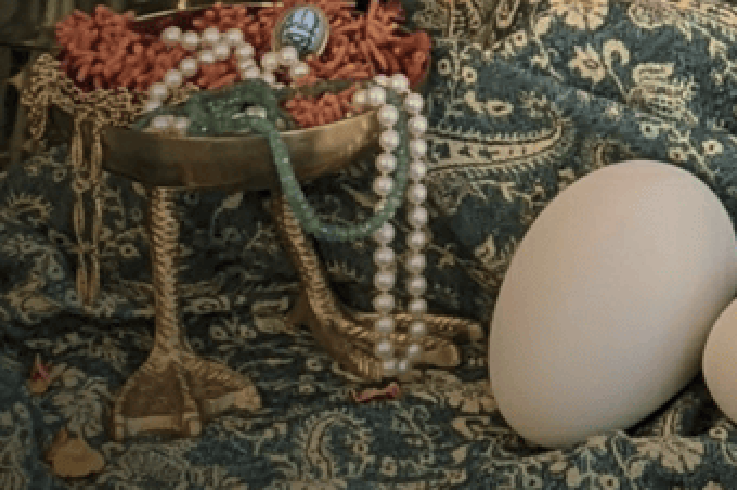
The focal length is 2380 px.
Guess how far the clawed metal foot at [172, 356] is from the lens. Answer in centimeters. Return JSON. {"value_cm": 104}
the depth at the spot at pixel [540, 389], in centimeters? Return JSON. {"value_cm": 97}
How far is the strand of white pearl at [389, 230] away from the gold chain at [81, 150], in centimeters? Return JSON. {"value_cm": 13}
I need to know: is the strand of white pearl at [389, 230] over 50 cm from the camera? Return JSON. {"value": true}
What depth would a depth sensor at the camera report for the gold chain, in centimeters? Return JSON. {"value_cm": 101}
